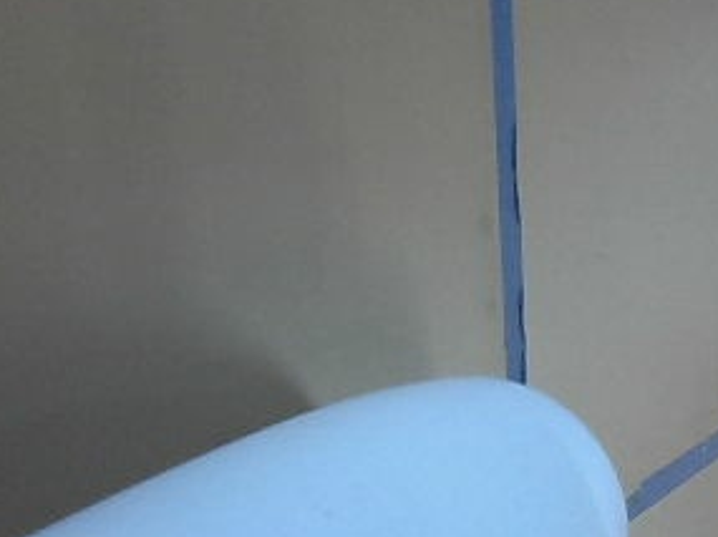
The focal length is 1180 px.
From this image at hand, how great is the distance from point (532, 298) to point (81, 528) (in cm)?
16.4

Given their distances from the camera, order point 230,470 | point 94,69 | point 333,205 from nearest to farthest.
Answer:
point 230,470
point 94,69
point 333,205

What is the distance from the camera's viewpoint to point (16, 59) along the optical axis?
177mm

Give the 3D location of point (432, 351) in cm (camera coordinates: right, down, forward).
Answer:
(1.6, 1.8, 26.0)

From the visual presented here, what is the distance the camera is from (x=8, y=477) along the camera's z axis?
0.578 ft

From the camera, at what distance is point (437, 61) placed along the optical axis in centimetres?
25.8

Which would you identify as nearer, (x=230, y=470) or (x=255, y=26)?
(x=230, y=470)

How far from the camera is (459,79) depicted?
0.870 feet

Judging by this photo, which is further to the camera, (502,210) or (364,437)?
(502,210)

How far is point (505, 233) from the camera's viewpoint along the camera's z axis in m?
0.282

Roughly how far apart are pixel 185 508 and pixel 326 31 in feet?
0.352

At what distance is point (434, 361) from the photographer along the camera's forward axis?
0.260 m

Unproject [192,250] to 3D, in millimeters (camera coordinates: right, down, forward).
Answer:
(-27, -3, 204)

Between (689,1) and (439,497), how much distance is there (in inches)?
9.52

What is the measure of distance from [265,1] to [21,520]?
9.8cm

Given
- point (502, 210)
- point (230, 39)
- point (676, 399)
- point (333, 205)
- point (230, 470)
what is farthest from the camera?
point (676, 399)

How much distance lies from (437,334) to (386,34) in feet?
0.212

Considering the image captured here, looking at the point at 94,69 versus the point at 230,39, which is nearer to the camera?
the point at 94,69

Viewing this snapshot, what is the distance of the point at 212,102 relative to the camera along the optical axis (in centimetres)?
20.7

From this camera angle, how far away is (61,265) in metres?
0.183

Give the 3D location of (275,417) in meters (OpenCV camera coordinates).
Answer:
(-0.015, 0.028, 0.221)

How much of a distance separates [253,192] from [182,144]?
0.018 m

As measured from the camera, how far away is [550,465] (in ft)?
0.647
